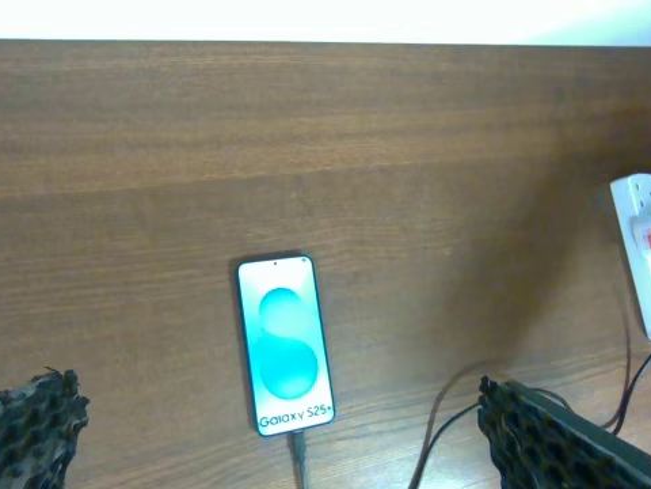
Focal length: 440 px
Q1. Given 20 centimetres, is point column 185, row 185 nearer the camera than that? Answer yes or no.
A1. no

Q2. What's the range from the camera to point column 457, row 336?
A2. 48.4 centimetres

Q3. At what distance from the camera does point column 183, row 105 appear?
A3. 42.4 centimetres

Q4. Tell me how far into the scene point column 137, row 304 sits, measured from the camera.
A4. 37.8 centimetres

